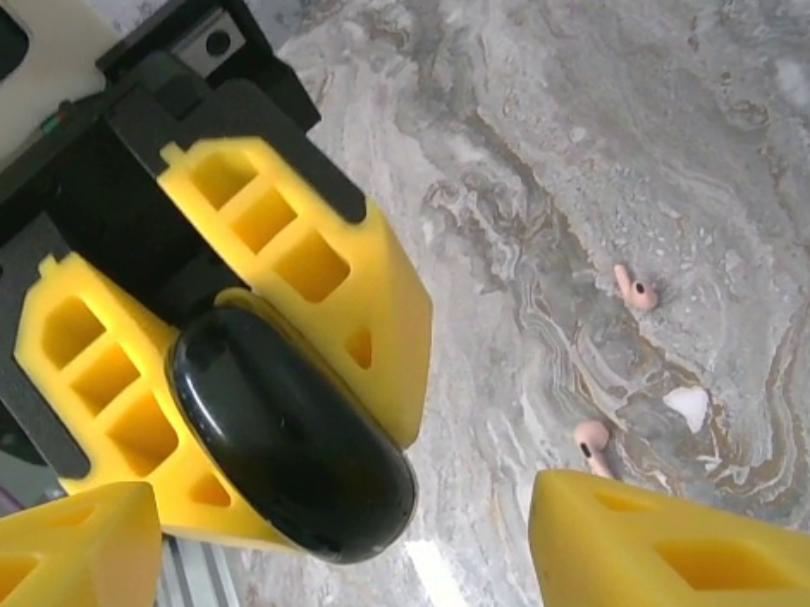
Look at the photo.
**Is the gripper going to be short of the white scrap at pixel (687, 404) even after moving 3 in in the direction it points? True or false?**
True

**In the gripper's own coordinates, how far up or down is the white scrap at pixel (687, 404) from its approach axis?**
5.2 in down

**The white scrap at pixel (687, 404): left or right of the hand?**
right

